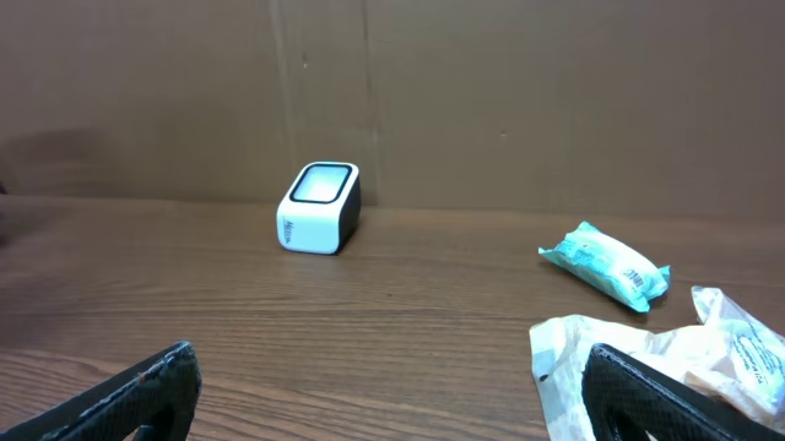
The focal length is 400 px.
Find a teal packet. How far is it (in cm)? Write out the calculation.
Position in the image: (611, 267)
Opposite edges: (594, 285), (618, 241)
Apparent size = sqrt((618 - 594)^2 + (285 - 241)^2) = 50 px
Actual size ≈ 5.2 cm
Depth = focal length * actual size / apparent size = 400 * 5.2 / 50 = 41.6 cm
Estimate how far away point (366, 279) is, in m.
0.465
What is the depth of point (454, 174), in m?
0.616
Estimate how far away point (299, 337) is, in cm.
38.1
